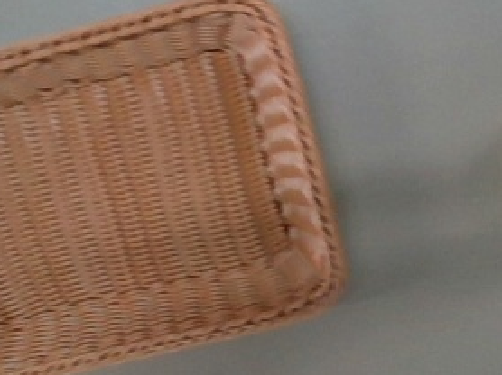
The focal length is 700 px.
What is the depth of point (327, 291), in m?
0.52
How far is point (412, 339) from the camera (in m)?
0.59
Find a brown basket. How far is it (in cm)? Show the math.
Pixel: (96, 195)
Edges: (40, 40), (127, 360)
Size in the image = sqrt((127 - 40)^2 + (360 - 40)^2) = 332 px
True size: about 24.5 cm
Distance = focal length * true size / size in the image = 700 * 24.5 / 332 = 51.7 cm
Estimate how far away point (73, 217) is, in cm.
56.8
